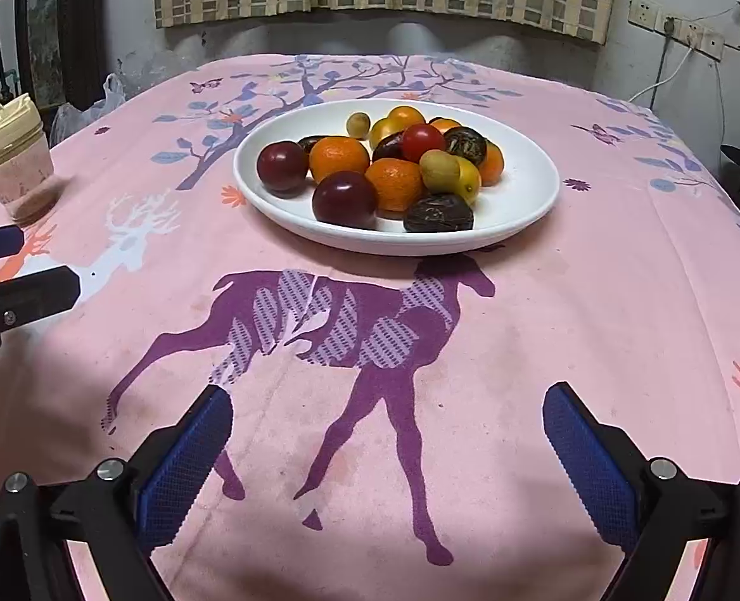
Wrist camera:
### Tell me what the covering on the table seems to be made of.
Printed fabric

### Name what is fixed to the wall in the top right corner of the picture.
It is a row of electrical sockets with cords plugged in.

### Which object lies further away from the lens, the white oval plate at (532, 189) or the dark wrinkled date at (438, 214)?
the white oval plate

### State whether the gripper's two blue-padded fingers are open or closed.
Open

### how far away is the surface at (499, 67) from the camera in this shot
92.1 cm

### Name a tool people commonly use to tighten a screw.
A screwdriver

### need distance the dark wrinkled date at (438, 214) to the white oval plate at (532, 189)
11.2 cm

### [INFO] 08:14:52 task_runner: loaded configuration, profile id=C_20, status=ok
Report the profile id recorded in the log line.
The profile id in the log line is C_20.

